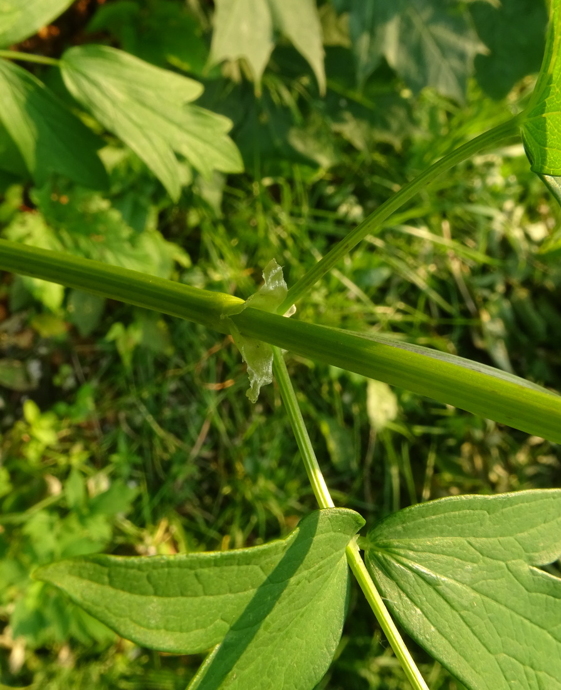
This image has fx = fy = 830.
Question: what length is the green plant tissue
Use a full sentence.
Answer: Based on the photo, the length of the green plant tissue is estimated at 0.021 meters.

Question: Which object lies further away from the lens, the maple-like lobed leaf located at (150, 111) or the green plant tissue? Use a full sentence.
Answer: Checking the maple-like lobed leaf located at (150, 111) against the green plant tissue, the farther from the camera turns out to be the maple-like lobed leaf.

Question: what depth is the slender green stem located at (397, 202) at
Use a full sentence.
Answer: The z-distance from the camera to the slender green stem located at (397, 202) is 0.121 meters.

